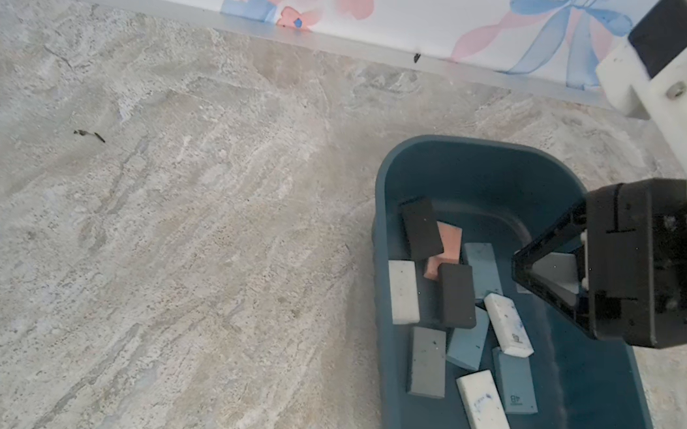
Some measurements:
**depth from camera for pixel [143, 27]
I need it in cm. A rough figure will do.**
roughly 41 cm

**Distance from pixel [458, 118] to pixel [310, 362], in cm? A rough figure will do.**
roughly 26 cm

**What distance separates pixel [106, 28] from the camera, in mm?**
roughly 400 mm

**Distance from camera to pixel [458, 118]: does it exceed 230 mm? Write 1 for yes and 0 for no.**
1

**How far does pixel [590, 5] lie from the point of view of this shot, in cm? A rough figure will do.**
roughly 44 cm

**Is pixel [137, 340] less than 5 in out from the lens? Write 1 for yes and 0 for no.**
0

